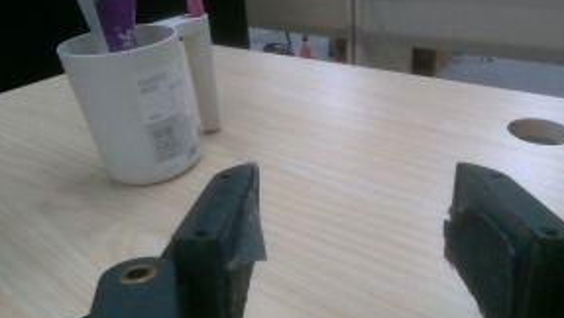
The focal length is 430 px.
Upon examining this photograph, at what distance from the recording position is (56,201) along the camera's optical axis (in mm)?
312

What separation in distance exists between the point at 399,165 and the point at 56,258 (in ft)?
0.750

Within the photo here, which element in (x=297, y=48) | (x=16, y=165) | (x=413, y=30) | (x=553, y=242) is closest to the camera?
(x=553, y=242)

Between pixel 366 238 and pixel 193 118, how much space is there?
0.158 metres

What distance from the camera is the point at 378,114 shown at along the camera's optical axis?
0.386 metres

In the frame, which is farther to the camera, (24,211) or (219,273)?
(24,211)

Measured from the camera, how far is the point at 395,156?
1.049 feet

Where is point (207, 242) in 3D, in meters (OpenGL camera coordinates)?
(-0.012, -0.014, -0.071)

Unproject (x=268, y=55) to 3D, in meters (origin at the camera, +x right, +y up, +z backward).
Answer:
(-0.017, 0.138, -0.580)

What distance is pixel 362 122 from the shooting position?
37.5 cm

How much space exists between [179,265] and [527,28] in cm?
161.2

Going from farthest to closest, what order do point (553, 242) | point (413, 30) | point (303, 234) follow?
1. point (413, 30)
2. point (303, 234)
3. point (553, 242)

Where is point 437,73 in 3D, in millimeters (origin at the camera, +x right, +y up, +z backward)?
(868, 478, -2329)

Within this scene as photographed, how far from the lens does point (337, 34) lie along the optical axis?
1.790 m

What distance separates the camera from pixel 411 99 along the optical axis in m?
0.412

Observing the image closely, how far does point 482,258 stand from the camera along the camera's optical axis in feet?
0.270

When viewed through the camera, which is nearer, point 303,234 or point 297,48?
point 303,234

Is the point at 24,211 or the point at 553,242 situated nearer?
the point at 553,242

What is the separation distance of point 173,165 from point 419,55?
2204 millimetres

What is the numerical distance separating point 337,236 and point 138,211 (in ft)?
0.440

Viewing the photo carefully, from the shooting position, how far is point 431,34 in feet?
5.255

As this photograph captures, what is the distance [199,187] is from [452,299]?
0.184 meters

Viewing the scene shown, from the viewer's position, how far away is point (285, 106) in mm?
420
